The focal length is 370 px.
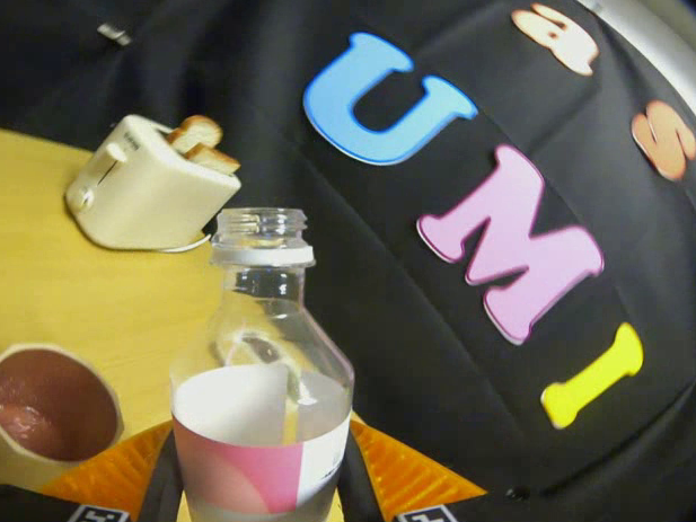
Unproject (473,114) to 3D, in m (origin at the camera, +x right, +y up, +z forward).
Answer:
(0.277, 0.347, 0.691)

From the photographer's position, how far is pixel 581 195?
0.67 metres

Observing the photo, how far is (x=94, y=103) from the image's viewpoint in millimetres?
768

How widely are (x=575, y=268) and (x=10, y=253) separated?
923 mm

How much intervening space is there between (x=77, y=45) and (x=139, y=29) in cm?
18.1

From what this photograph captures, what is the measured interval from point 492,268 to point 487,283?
34 millimetres

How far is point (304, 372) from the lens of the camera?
0.320 feet

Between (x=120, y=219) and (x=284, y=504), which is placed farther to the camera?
(x=120, y=219)

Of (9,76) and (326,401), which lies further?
(9,76)

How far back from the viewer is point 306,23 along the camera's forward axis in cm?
73.0

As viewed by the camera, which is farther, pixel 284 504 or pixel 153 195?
pixel 153 195

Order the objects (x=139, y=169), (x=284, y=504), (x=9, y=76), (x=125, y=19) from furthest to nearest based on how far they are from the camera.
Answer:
(x=125, y=19)
(x=9, y=76)
(x=139, y=169)
(x=284, y=504)

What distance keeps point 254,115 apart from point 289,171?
183 millimetres

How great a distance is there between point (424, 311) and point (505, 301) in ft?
0.56

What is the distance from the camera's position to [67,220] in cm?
37.9

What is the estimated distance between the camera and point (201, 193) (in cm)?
46.9

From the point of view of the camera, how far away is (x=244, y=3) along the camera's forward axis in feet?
2.45

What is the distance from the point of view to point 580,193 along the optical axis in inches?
26.22

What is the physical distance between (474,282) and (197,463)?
679 mm

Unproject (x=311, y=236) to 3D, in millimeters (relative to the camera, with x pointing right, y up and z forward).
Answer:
(-72, 58, 745)

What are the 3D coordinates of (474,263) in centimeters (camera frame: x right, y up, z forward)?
(25.1, -0.3, 70.1)

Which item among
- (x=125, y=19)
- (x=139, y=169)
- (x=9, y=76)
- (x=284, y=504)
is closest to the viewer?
(x=284, y=504)

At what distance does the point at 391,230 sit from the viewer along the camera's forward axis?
0.72 m
